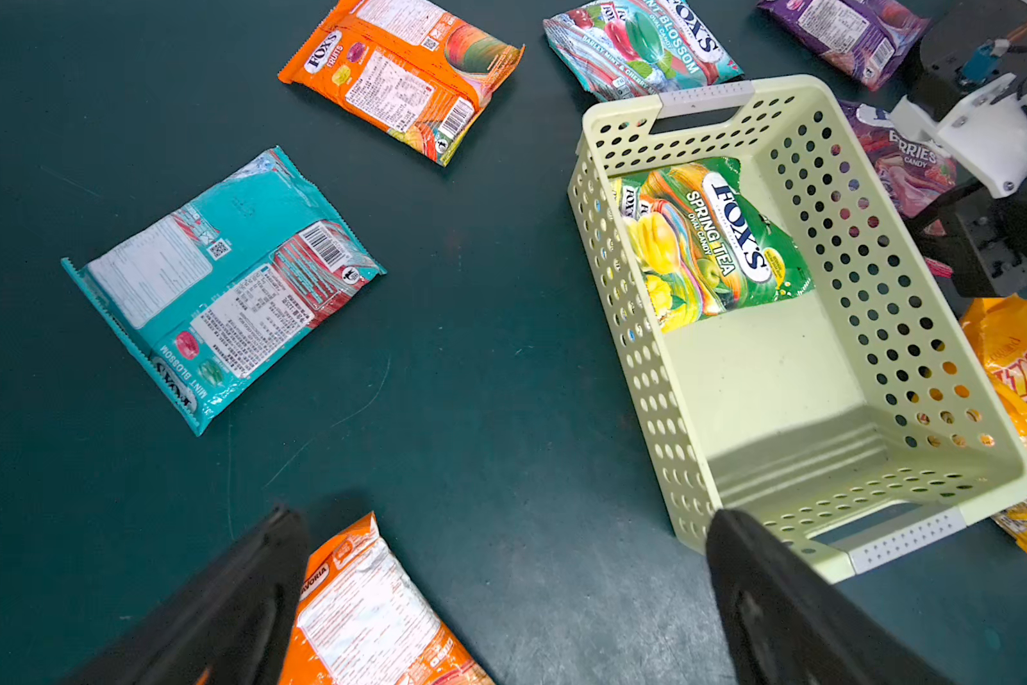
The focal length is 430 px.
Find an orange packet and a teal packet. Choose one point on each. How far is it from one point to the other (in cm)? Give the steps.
Orange packet: at (364, 610), depth ≈ 24.2 cm
Teal packet: at (220, 286), depth ≈ 28.6 cm
Offset across the image ≈ 20.3 cm
Depth offset = 28.6 - 24.2 = 4.4 cm
Total distance = √(offset across the image² + depth offset²) = √(20.3² + 4.4²) = 20.8 cm
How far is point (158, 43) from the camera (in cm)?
36.1
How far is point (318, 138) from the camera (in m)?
0.35
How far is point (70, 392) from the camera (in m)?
0.28
